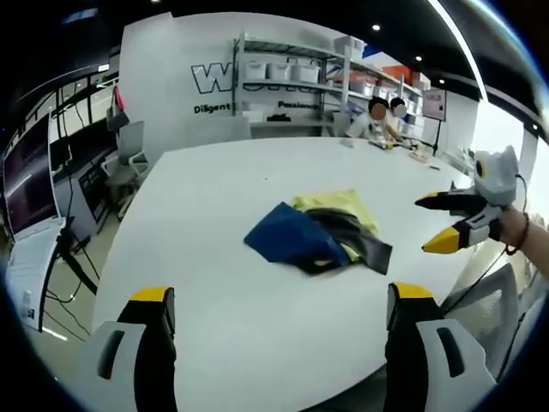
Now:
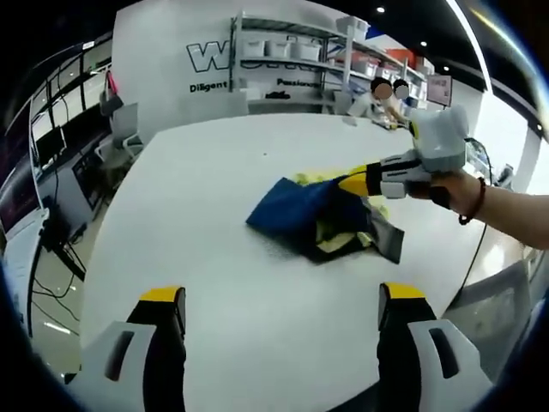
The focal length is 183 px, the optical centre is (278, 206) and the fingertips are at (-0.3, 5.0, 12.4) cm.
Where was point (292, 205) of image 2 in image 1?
[288, 226]
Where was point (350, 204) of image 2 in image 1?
[340, 224]
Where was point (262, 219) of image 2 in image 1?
[260, 238]
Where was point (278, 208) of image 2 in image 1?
[275, 228]
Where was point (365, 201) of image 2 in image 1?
[356, 220]
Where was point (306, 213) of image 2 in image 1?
[300, 233]
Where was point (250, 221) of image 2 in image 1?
[248, 240]
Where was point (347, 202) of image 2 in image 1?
[338, 223]
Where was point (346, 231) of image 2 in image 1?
[336, 247]
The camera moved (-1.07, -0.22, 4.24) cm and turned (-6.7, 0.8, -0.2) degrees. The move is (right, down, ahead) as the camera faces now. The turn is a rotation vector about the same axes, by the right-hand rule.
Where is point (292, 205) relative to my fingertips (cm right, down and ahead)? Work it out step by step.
Same point in image 1: (288, 226)
Lens distortion: small
Corrected for the turn = (288, 226) rotated by (6.7, -0.8, 0.2) degrees = (285, 205)
Shift in x = 285 - 292 = -7 px, too small to triangulate
Depth by eye ≈ 28.9 cm
Right of the camera = (x - centre x) × depth / focal length = (292 - 278) × 28.9 / 183 = 2.2 cm
Down from the camera = (y - centre y) × depth / focal length = (205 - 206) × 28.9 / 183 = -0.2 cm
Offset = (right, down, depth) - fingertips = (2.2, -0.2, 28.9) - (-0.3, 5.0, 12.4) = (2.5, -5.2, 16.5) cm
Between the fingers? no
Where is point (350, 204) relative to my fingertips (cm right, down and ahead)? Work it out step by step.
Same point in image 1: (340, 224)
Lens distortion: too large to triangulate
Depth by eye ≈ 28.8 cm
Right of the camera ≈ 11.9 cm
Down from the camera ≈ -0.3 cm
Offset = (right, down, depth) - fingertips = (11.9, -0.3, 28.8) - (-0.3, 5.0, 12.4) = (12.2, -5.3, 16.4) cm
Between the fingers? no
